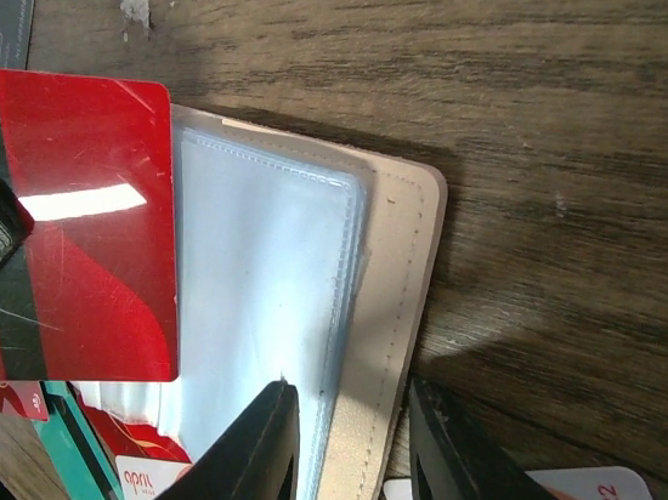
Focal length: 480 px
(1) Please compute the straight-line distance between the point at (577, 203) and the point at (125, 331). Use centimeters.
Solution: Around 11.7 cm
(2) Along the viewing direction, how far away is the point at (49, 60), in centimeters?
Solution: Around 16.6 cm
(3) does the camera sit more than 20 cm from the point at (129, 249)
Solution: No
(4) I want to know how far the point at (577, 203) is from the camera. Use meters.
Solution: Around 0.073 m
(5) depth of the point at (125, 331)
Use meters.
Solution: Around 0.133 m
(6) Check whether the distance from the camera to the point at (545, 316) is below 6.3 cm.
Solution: No
